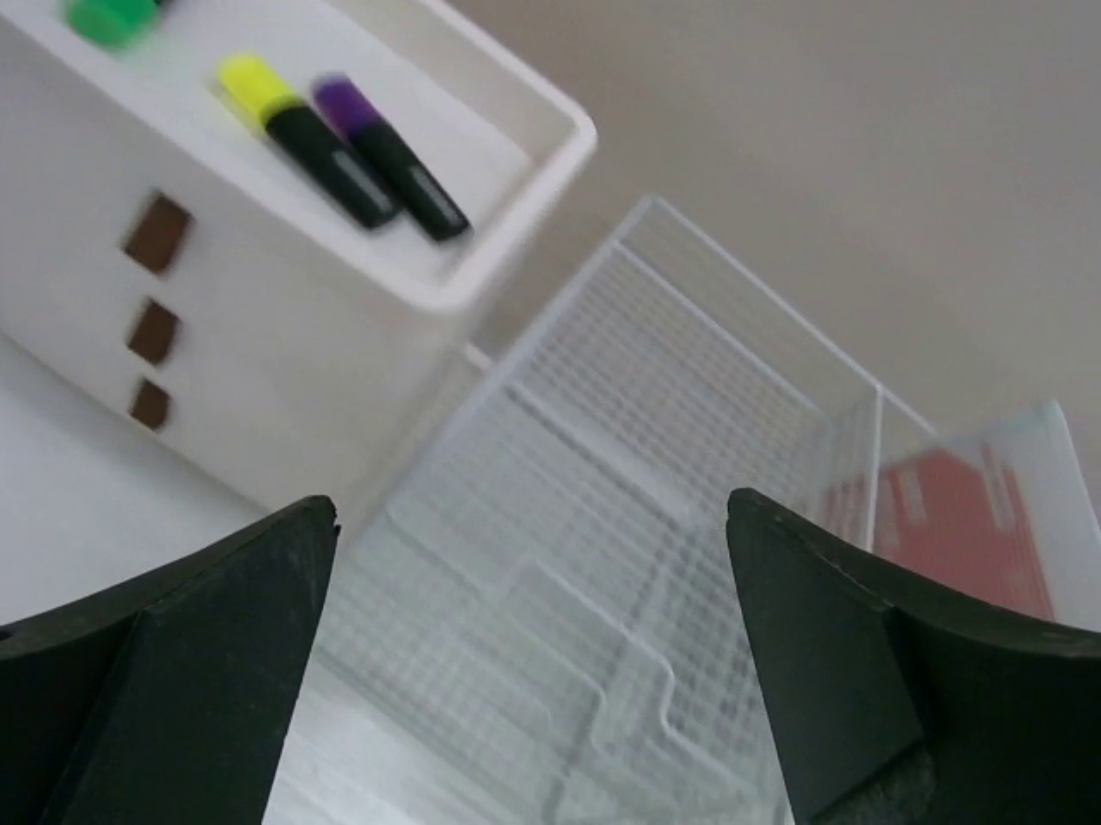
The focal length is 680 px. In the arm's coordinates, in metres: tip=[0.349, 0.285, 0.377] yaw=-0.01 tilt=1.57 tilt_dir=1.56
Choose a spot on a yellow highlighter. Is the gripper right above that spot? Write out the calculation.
Yellow highlighter: at (258, 90)
Going straight down, the gripper lands at: (264, 795)
Offset right in the image ~ -0.108 m
Offset up in the image ~ 0.239 m
Image right, in the arm's axes = (cos(yaw), sin(yaw)) = (cos(-0.01), sin(-0.01)) = (1.000, -0.010)
Image up, in the arm's axes = (-sin(yaw), cos(yaw)) = (0.010, 1.000)
Move = offset right * image right + offset up * image up = -0.108 * (1.000, -0.010) + 0.239 * (0.010, 1.000) = (-0.106, 0.240) m
New position = tip + move = (0.349, 0.285) + (-0.106, 0.240) = (0.243, 0.525) m
Length of the move = sqrt((-0.106)**2 + 0.240**2) = 0.262 m
Lined up (within 0.02 m)? 0.262 >= 0.02, so no
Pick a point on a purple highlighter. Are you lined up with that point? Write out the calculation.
Purple highlighter: at (375, 141)
Going straight down, the gripper lands at: (264, 795)
Offset right in the image ~ -0.052 m, after correcting for the viewing angle (in raw pixels, the point is right of the landing spot)
Offset up in the image ~ 0.236 m
Image right, in the arm's axes = (cos(yaw), sin(yaw)) = (cos(-0.01), sin(-0.01)) = (1.000, -0.010)
Image up, in the arm's axes = (-sin(yaw), cos(yaw)) = (0.010, 1.000)
Move = offset right * image right + offset up * image up = -0.052 * (1.000, -0.010) + 0.236 * (0.010, 1.000) = (-0.050, 0.237) m
New position = tip + move = (0.349, 0.285) + (-0.050, 0.237) = (0.299, 0.522) m
Length of the move = sqrt((-0.050)**2 + 0.237**2) = 0.242 m
Lined up (within 0.02 m)? 0.242 >= 0.02, so no
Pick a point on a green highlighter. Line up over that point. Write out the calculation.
Green highlighter: at (109, 24)
Going straight down, the gripper lands at: (264, 795)
Offset right in the image ~ -0.172 m
Offset up in the image ~ 0.242 m
Image right, in the arm's axes = (cos(yaw), sin(yaw)) = (cos(-0.01), sin(-0.01)) = (1.000, -0.010)
Image up, in the arm's axes = (-sin(yaw), cos(yaw)) = (0.010, 1.000)
Move = offset right * image right + offset up * image up = -0.172 * (1.000, -0.010) + 0.242 * (0.010, 1.000) = (-0.170, 0.244) m
New position = tip + move = (0.349, 0.285) + (-0.170, 0.244) = (0.179, 0.529) m
Length of the move = sqrt((-0.170)**2 + 0.244**2) = 0.297 m
Lined up before the move (within 0.02 m)? 0.297 >= 0.02, so no
